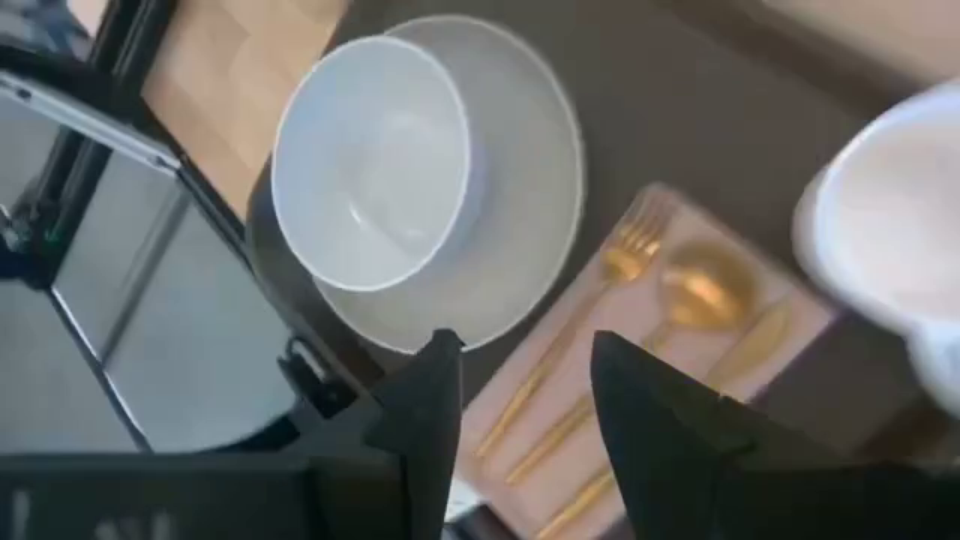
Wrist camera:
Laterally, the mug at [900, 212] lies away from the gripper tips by 15.2 centimeters to the right.
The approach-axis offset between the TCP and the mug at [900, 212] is 8.6 centimeters.
